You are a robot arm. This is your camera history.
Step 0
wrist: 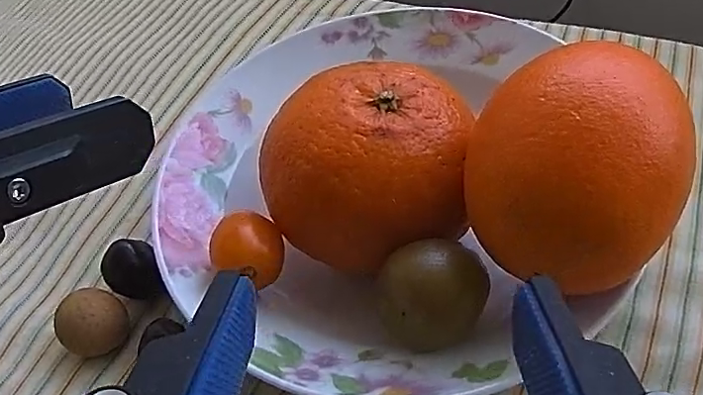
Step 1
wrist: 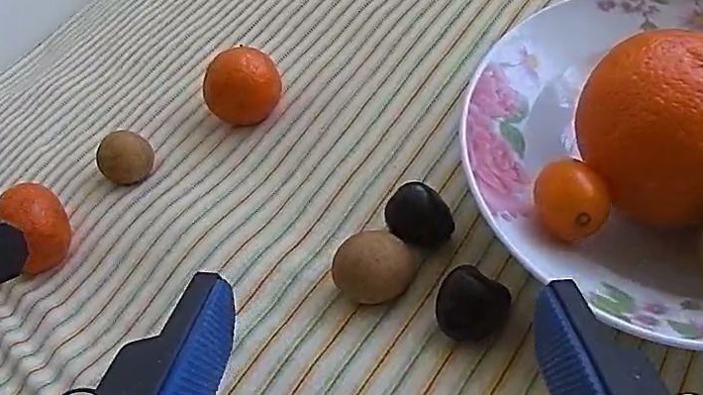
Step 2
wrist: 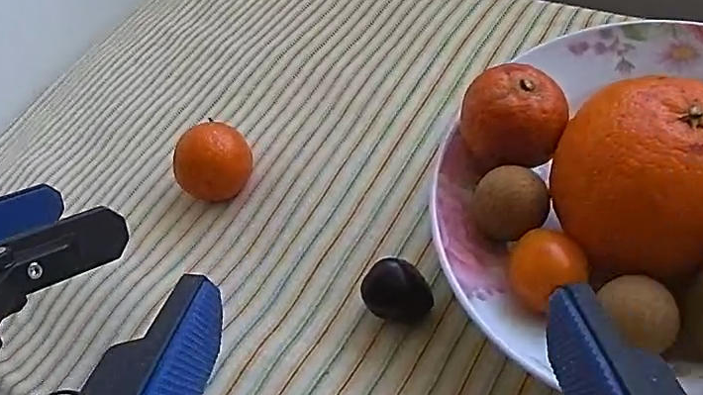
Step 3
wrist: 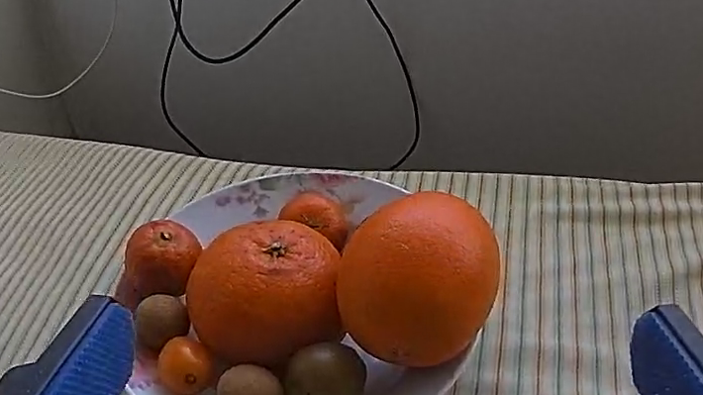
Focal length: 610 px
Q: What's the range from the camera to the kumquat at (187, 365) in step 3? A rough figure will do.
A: The kumquat at (187, 365) in step 3 is at a depth of 9 in.
